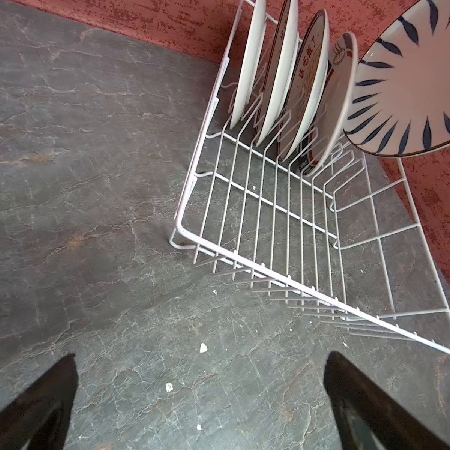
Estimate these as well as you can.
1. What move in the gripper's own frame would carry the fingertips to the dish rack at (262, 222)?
right 0.096 m, down 0.081 m, forward 0.276 m
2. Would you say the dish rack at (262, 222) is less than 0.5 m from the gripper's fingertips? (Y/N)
Y
